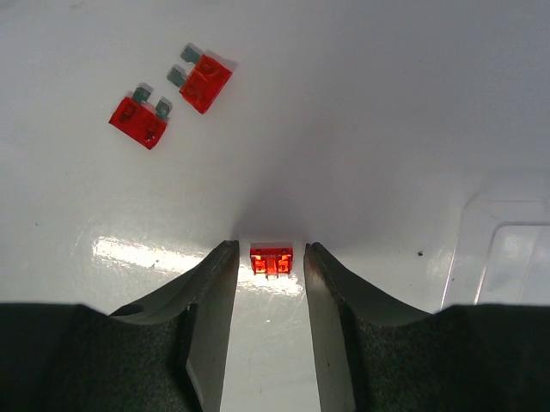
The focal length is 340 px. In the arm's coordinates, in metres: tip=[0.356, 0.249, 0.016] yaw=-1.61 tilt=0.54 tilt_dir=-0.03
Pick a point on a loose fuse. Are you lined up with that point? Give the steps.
Loose fuse: pixel (270, 260)
Going straight down, the gripper lands at: (264, 249)
Gap right in the picture ≈ 0.002 m
Gap up in the picture ≈ -0.005 m
Picture right, in the arm's axes = (cos(yaw), sin(yaw)) = (cos(-1.61), sin(-1.61)) = (-0.039, -0.999)
Picture up, in the arm's axes = (-sin(yaw), cos(yaw)) = (0.999, -0.039)
Move = gap right * picture right + gap up * picture up = 0.002 * (-0.039, -0.999) + (-0.005) * (0.999, -0.039) = (-0.005, -0.002) m
Goal = tip + move = (0.356, 0.249) + (-0.005, -0.002) = (0.351, 0.247) m
Length of the move = sqrt((-0.005)^2 + (-0.002)^2) = 0.005 m
Lined up (within 0.02 m)? 0.005 < 0.02, so yes
